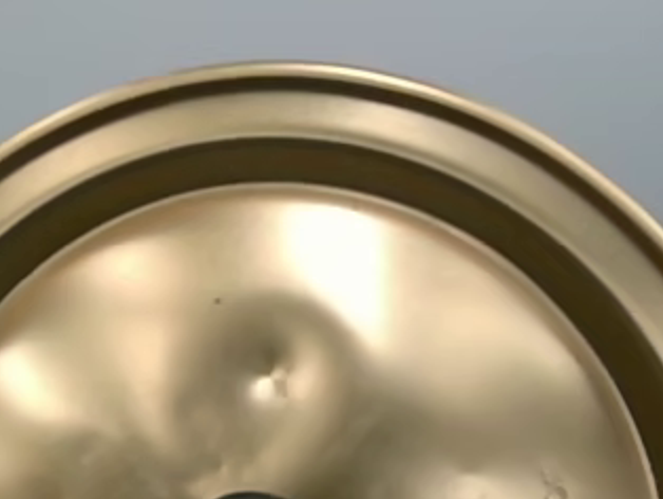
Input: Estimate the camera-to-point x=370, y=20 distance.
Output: about 465 mm
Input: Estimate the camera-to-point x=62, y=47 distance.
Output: about 469 mm
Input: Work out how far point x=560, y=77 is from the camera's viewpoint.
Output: about 465 mm
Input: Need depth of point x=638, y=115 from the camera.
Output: about 466 mm
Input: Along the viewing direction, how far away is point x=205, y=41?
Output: about 468 mm
